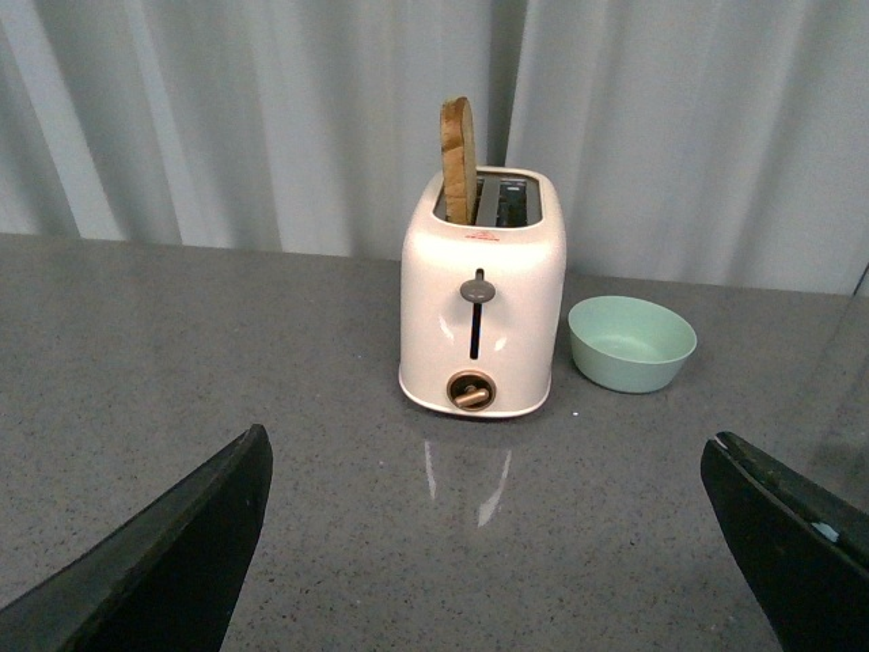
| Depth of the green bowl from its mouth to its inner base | 4.1 cm |
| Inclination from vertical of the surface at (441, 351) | 1 degree |
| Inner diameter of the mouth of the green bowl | 11.2 cm |
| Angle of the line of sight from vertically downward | 59 degrees |
